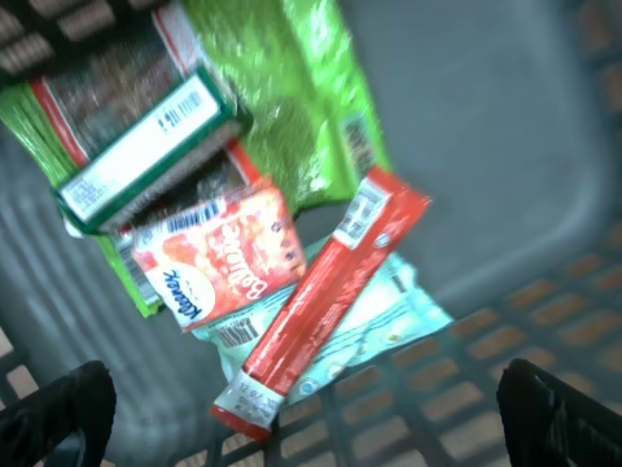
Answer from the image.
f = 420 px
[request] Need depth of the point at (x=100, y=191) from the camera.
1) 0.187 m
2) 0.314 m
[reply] 1
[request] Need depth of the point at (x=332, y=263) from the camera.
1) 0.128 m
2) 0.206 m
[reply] 2
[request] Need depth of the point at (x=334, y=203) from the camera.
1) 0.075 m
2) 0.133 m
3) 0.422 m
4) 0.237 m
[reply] 4
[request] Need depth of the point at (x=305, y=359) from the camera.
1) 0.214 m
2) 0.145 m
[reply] 1
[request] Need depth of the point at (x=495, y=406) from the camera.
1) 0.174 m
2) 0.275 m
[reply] 1
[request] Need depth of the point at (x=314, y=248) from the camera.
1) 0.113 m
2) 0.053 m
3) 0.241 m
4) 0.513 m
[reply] 3
